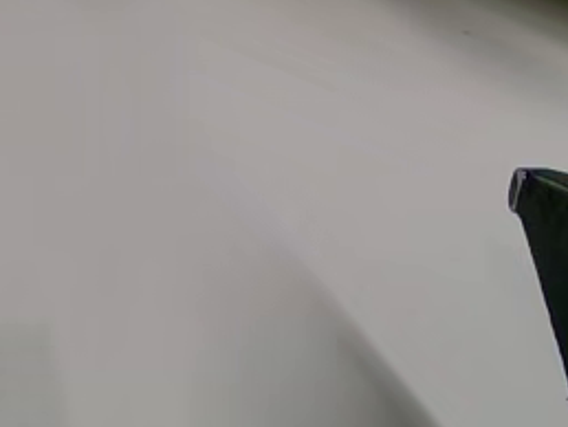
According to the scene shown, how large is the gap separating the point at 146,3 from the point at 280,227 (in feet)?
0.281

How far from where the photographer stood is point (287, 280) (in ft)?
0.465

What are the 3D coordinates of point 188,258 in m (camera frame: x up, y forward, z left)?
(-0.007, 0.143, 0.016)

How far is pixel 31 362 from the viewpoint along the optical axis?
0.122m

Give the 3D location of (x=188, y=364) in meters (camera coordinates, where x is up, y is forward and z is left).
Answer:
(-0.022, 0.127, 0.014)

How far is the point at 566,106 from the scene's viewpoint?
204 millimetres

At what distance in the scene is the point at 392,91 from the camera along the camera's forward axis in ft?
0.642

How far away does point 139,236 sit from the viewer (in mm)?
145

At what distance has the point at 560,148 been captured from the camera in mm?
191

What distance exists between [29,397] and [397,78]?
11.7cm

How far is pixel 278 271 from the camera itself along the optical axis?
0.143 metres

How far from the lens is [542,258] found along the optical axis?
10.3cm

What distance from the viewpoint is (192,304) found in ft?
0.445

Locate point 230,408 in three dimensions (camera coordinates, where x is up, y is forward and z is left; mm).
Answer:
(-27, 123, 8)

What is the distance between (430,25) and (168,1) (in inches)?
2.65
